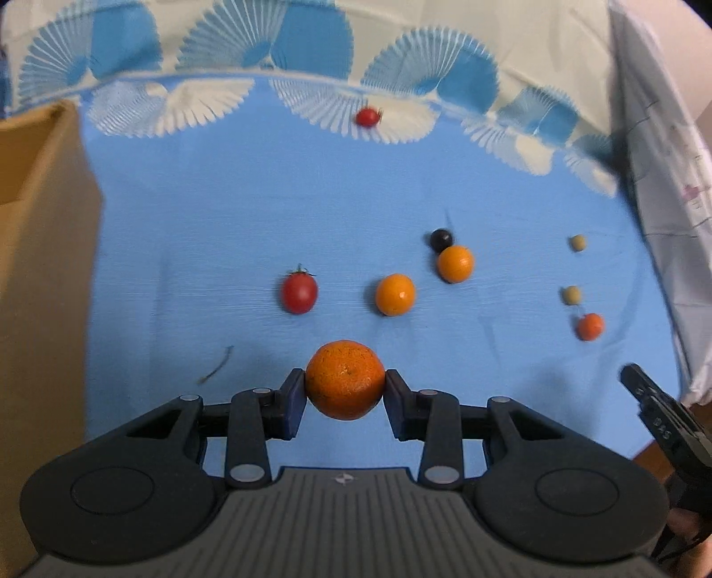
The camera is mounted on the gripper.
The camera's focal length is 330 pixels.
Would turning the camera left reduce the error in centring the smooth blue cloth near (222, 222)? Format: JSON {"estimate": "yes"}
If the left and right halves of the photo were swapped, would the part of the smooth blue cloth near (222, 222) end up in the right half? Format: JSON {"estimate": "yes"}
